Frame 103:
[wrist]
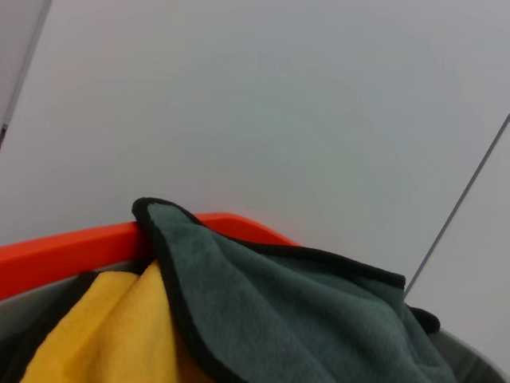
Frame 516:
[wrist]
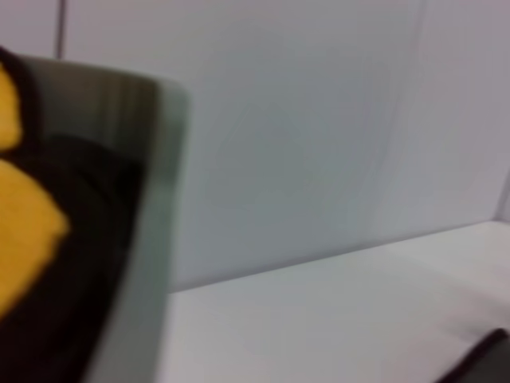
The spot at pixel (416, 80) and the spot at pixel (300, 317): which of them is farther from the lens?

The spot at pixel (416, 80)

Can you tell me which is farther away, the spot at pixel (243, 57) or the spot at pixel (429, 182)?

The spot at pixel (429, 182)

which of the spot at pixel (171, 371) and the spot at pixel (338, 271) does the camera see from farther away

The spot at pixel (338, 271)

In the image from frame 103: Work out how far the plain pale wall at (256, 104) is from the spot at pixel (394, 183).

15.1 centimetres

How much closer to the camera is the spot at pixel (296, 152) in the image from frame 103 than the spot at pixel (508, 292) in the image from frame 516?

14.3 centimetres

